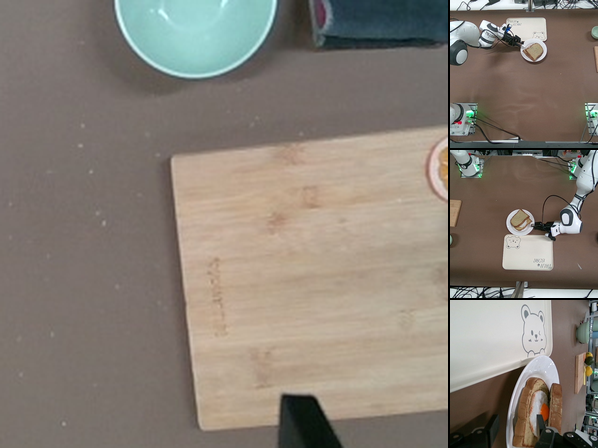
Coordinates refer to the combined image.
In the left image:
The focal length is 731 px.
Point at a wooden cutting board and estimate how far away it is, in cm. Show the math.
Position in the image: (371, 264)
Opposite edges: (374, 135), (403, 412)
Apparent size = sqrt((403 - 374)^2 + (412 - 135)^2) = 279 px
Physical size ≈ 23.7 cm
Distance = focal length * physical size / apparent size = 731 * 23.7 / 279 = 62.1 cm
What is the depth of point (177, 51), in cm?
57.8
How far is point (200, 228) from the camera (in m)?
0.602
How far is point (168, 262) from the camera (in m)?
0.620
